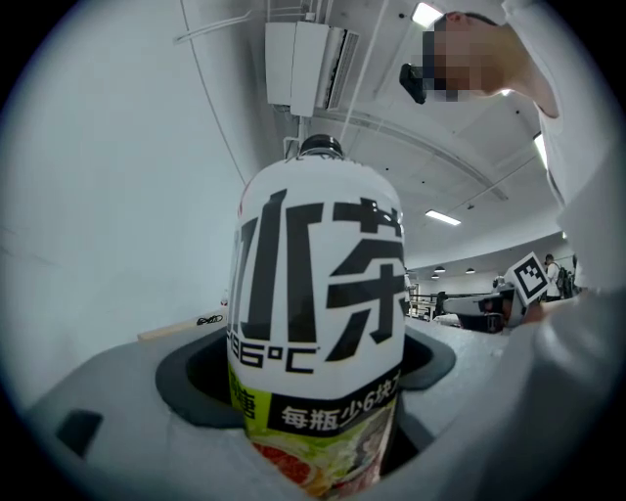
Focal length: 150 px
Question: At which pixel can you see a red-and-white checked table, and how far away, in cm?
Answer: Not in view

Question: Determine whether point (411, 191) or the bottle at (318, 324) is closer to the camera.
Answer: bottle at (318, 324)

